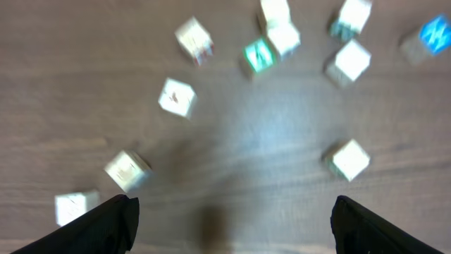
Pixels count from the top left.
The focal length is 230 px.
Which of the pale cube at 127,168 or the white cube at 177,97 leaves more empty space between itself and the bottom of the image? The white cube
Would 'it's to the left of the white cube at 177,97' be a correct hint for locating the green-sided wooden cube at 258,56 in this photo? No
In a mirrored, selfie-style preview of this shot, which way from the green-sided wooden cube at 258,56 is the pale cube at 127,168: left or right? Right
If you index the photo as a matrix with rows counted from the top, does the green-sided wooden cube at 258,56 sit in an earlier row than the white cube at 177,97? Yes
